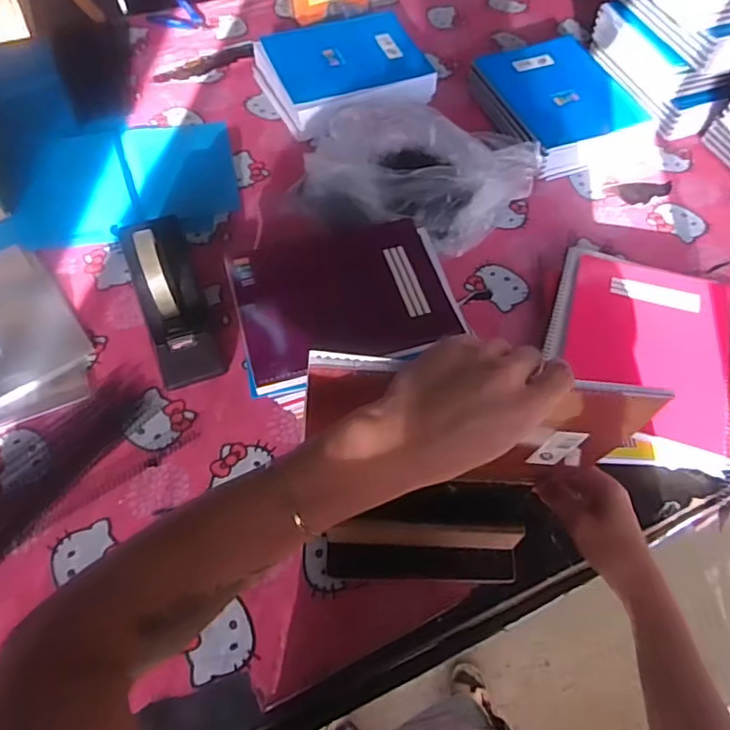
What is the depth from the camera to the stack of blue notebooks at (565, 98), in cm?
99.6
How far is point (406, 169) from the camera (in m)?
0.808
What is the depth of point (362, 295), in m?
0.718
